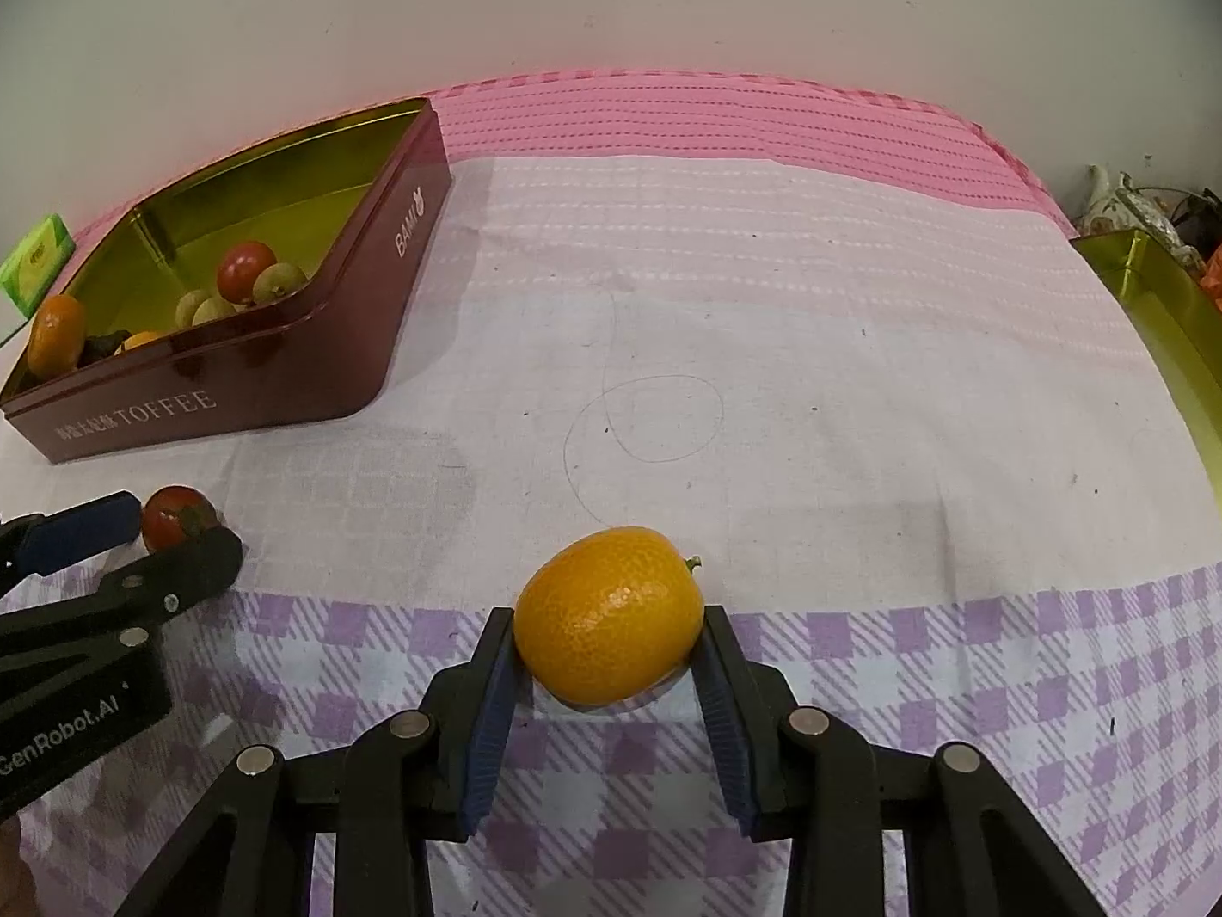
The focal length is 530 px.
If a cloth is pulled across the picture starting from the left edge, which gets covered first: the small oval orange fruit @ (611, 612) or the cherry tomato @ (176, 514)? The cherry tomato
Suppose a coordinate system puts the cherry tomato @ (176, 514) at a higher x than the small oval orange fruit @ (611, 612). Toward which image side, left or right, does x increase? Left
